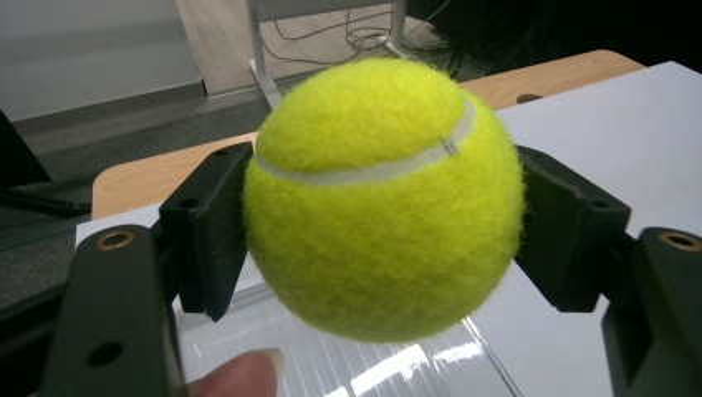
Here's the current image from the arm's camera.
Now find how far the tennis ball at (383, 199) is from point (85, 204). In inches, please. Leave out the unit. 57
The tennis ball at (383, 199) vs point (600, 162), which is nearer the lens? tennis ball at (383, 199)
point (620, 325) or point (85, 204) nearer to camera point (620, 325)
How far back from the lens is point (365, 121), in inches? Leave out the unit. 3
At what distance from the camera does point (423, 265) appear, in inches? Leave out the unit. 3
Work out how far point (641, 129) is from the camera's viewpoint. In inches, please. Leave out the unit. 17
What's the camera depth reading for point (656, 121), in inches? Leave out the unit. 17
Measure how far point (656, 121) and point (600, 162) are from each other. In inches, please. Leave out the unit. 6
